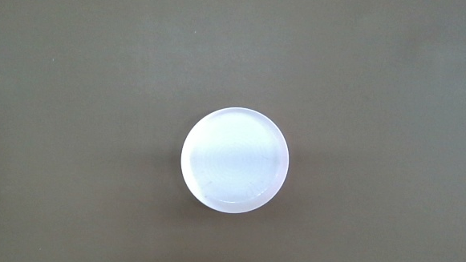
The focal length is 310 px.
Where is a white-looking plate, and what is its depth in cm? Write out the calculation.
Position in the image: (235, 157)
Endpoints: (181, 160), (288, 160)
Span in pixels = 288 - 181 = 107 px
Real span ≈ 18.5 cm
Depth = focal length × real span / span in pixels = 310 × 18.5 / 107 = 53.6 cm
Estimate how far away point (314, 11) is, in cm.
49.5
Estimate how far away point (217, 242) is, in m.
0.59
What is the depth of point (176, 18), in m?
0.50
